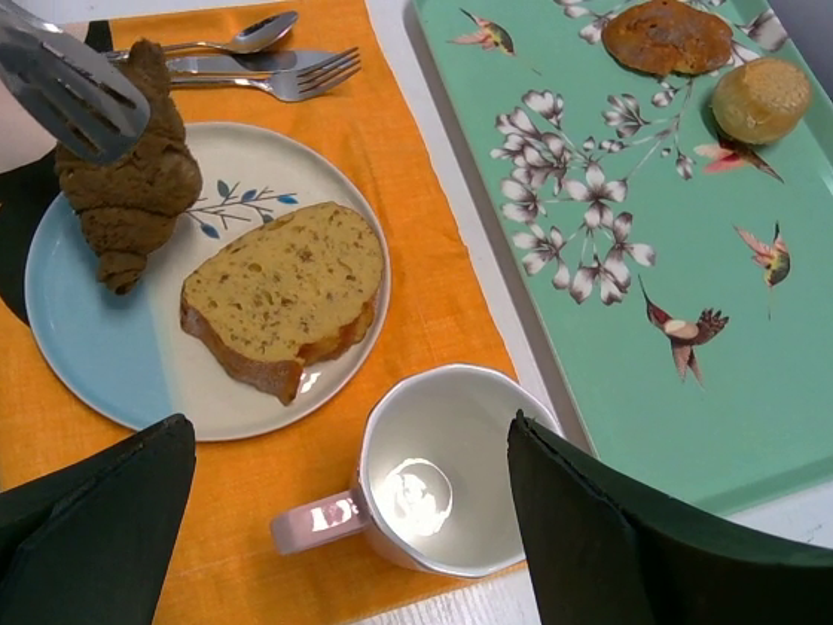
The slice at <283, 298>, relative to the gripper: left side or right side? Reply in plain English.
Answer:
Left, I think.
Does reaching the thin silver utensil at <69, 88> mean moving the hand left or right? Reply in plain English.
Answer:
My answer: left.
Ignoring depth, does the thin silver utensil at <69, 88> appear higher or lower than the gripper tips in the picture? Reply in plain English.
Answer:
The thin silver utensil at <69, 88> is higher in the picture.
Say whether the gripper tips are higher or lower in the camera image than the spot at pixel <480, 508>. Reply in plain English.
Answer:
The gripper tips are higher in the camera image.
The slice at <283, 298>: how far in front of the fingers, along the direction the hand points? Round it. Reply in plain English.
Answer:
The slice at <283, 298> is 6 inches ahead.
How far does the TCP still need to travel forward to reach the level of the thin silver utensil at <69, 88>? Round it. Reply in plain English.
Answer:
About 7 inches.
